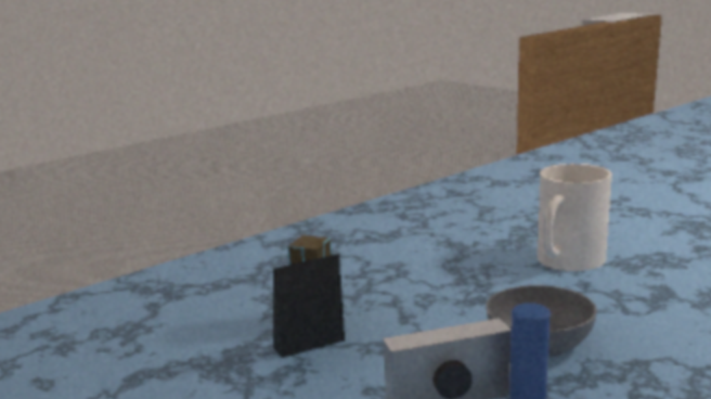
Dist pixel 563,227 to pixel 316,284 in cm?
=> 30.8 centimeters
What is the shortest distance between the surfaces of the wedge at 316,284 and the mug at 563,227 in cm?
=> 24.6 centimeters
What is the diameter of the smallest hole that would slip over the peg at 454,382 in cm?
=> 3.1 centimeters
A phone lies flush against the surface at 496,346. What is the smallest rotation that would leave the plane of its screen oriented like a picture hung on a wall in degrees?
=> 0°
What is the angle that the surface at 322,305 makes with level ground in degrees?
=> 90°
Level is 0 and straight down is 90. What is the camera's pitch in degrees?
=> 18°
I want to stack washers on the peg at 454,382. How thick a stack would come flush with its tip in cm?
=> 0.9 centimeters
